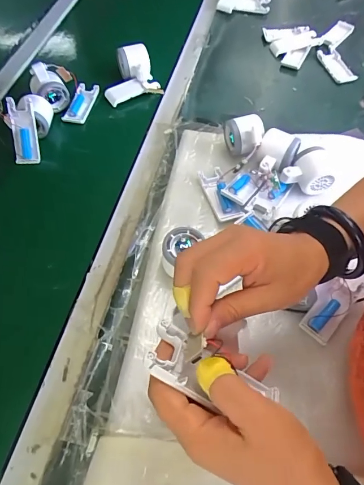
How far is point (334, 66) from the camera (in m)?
0.761
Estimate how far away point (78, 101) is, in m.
0.689
